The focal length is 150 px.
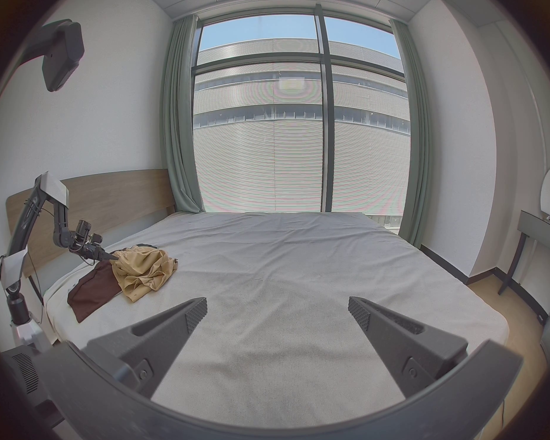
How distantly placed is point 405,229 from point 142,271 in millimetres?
2129

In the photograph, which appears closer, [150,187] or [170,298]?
[170,298]

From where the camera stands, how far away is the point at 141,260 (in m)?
0.486

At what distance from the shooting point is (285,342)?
0.294 meters

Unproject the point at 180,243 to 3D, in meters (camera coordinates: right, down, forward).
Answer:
(-0.543, 0.136, 0.791)

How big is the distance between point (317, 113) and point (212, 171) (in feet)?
4.023

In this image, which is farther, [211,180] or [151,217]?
[211,180]

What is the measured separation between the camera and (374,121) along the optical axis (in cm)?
120.4

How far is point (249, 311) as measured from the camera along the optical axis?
1.282 ft

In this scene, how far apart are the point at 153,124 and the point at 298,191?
1688mm

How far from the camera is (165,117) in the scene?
1.144 m

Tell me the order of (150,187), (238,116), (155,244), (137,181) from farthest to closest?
1. (238,116)
2. (150,187)
3. (137,181)
4. (155,244)

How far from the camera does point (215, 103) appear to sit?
51.04 inches

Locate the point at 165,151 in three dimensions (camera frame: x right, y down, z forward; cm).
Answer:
(-108.4, -68.0, 124.4)

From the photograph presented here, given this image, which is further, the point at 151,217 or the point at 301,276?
the point at 151,217

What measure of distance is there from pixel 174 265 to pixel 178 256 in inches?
5.19

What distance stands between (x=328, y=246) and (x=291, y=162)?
40.23 inches

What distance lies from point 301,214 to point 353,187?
603mm

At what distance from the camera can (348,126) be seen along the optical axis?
4.086ft

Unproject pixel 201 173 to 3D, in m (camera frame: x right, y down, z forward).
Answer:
(-0.778, -0.494, 1.481)

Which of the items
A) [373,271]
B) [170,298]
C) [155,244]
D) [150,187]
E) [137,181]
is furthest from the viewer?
[150,187]

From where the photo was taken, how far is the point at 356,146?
4.243 feet

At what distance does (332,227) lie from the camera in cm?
103.0
